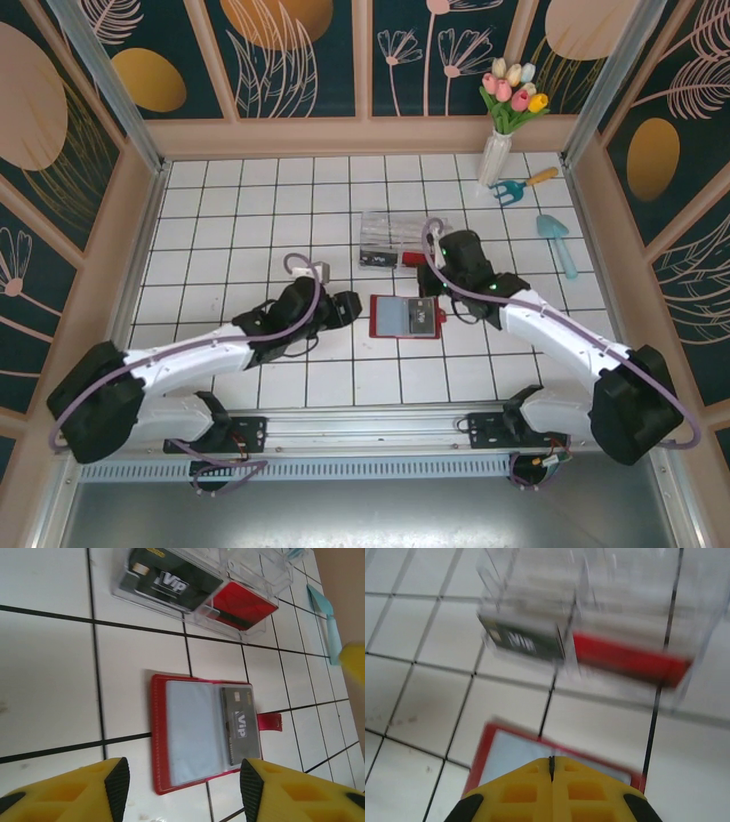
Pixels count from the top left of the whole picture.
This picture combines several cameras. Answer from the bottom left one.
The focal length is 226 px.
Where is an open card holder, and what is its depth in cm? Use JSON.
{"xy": [191, 738], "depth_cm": 21.7}
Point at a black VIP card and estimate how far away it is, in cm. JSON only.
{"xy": [239, 726], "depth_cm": 26.1}
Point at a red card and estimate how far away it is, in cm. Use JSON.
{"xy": [244, 605], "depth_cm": 26.4}
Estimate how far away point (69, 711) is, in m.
0.164
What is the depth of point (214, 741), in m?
0.235
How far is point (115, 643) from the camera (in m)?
0.197
